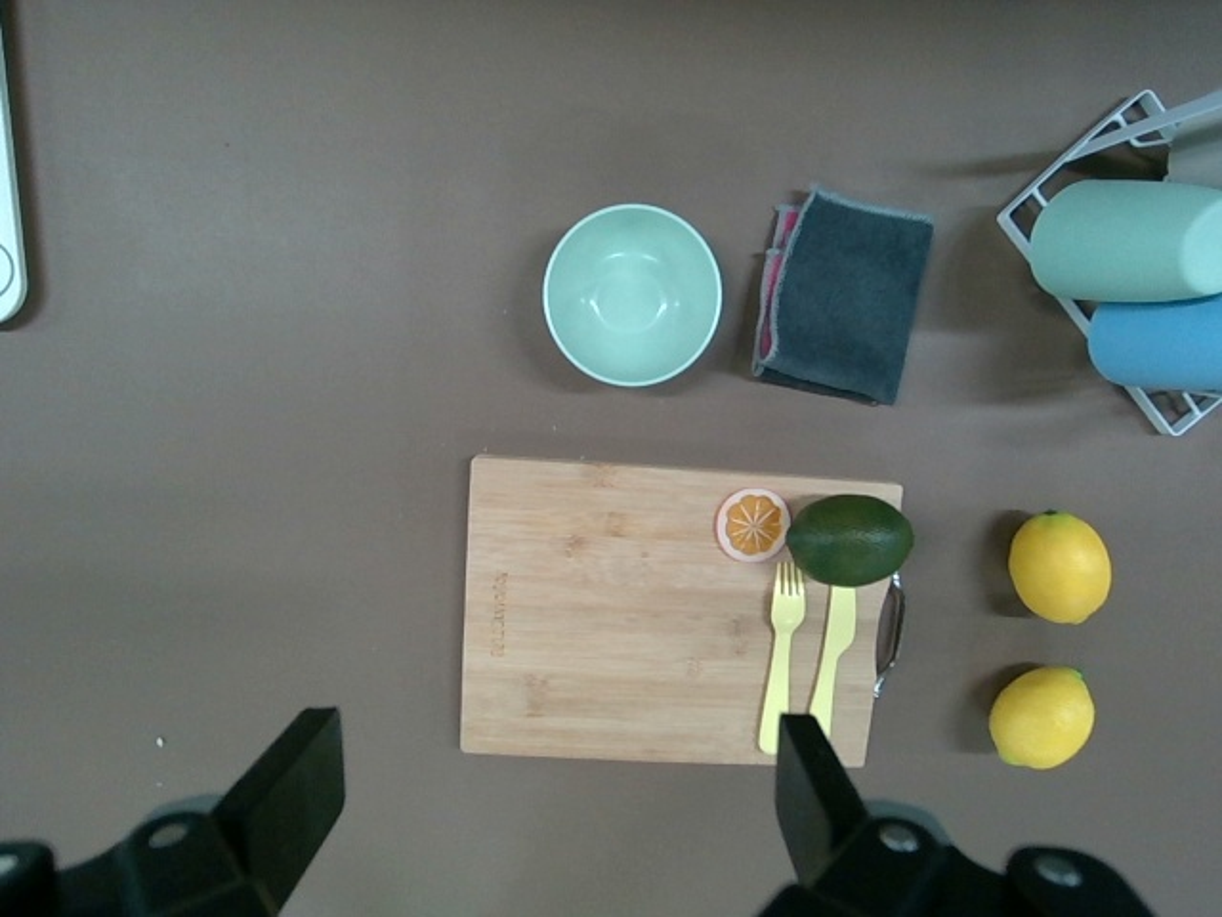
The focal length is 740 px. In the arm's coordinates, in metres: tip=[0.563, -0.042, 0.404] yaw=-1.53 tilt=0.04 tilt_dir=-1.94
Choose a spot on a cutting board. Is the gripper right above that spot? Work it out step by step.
Cutting board: pixel (617, 639)
Spot straight below the gripper: (577, 472)
Offset right in the image ~ 0.030 m
Offset up in the image ~ -0.132 m
Image right, in the arm's axes = (cos(yaw), sin(yaw)) = (cos(-1.53), sin(-1.53)) = (0.041, -0.999)
Image up, in the arm's axes = (-sin(yaw), cos(yaw)) = (0.999, 0.041)
Move = offset right * image right + offset up * image up = 0.030 * (0.041, -0.999) + (-0.132) * (0.999, 0.041) = (-0.131, -0.035) m
New position = tip + move = (0.563, -0.042) + (-0.131, -0.035) = (0.432, -0.077) m
Length of the move = sqrt((-0.131)**2 + (-0.035)**2) = 0.136 m
Lined up (within 0.02 m)? 0.136 >= 0.02, so no
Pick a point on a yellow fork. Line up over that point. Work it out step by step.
Yellow fork: pixel (787, 616)
Spot straight below the gripper: (577, 472)
Offset right in the image ~ 0.160 m
Offset up in the image ~ -0.114 m
Image right, in the arm's axes = (cos(yaw), sin(yaw)) = (cos(-1.53), sin(-1.53)) = (0.041, -0.999)
Image up, in the arm's axes = (-sin(yaw), cos(yaw)) = (0.999, 0.041)
Move = offset right * image right + offset up * image up = 0.160 * (0.041, -0.999) + (-0.114) * (0.999, 0.041) = (-0.107, -0.165) m
New position = tip + move = (0.563, -0.042) + (-0.107, -0.165) = (0.456, -0.207) m
Length of the move = sqrt((-0.107)**2 + (-0.165)**2) = 0.197 m
Already lined up (within 0.02 m)? 0.197 >= 0.02, so no
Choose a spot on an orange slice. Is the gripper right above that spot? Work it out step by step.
Orange slice: pixel (753, 516)
Spot straight below the gripper: (577, 472)
Offset right in the image ~ 0.133 m
Offset up in the image ~ -0.035 m
Image right, in the arm's axes = (cos(yaw), sin(yaw)) = (cos(-1.53), sin(-1.53)) = (0.041, -0.999)
Image up, in the arm's axes = (-sin(yaw), cos(yaw)) = (0.999, 0.041)
Move = offset right * image right + offset up * image up = 0.133 * (0.041, -0.999) + (-0.035) * (0.999, 0.041) = (-0.030, -0.134) m
New position = tip + move = (0.563, -0.042) + (-0.030, -0.134) = (0.533, -0.176) m
Length of the move = sqrt((-0.030)**2 + (-0.134)**2) = 0.137 m
Lined up (within 0.02 m)? 0.137 >= 0.02, so no
